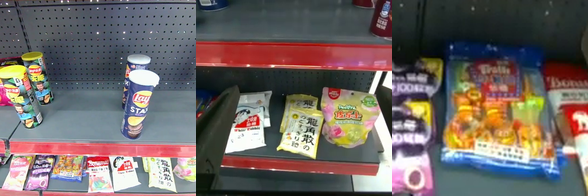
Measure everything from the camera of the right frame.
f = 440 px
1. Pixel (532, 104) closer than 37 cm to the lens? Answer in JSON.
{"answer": false}
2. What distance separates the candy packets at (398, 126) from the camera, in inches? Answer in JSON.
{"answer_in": 25.6}
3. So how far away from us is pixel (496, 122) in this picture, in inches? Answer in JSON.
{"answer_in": 26.3}
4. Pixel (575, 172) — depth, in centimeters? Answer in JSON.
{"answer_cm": 67.6}
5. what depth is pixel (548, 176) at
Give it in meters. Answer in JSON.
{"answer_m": 0.649}
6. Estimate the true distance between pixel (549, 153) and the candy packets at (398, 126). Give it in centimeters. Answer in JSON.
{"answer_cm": 21.6}
